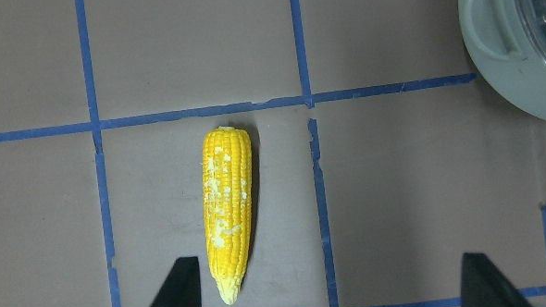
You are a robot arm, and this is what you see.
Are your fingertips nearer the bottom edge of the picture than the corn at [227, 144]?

yes

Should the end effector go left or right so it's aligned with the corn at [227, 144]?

left

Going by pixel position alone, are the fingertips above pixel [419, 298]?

yes

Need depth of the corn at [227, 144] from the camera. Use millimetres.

427

